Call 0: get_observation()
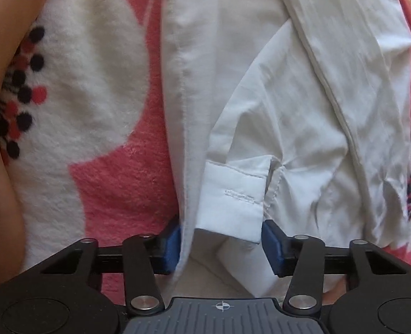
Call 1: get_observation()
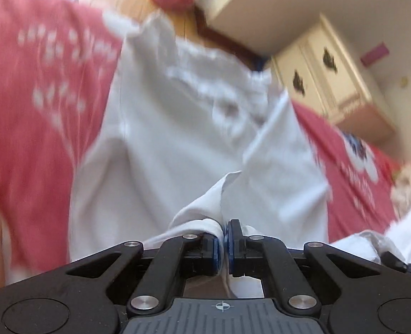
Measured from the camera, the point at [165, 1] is 1214 millimeters away.
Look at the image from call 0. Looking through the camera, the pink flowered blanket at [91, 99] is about 136 millimeters away.
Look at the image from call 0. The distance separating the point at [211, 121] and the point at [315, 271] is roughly 111 millimeters.
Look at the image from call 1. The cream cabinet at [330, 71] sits 976 millimeters from the camera.
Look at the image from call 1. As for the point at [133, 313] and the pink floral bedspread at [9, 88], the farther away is the pink floral bedspread at [9, 88].
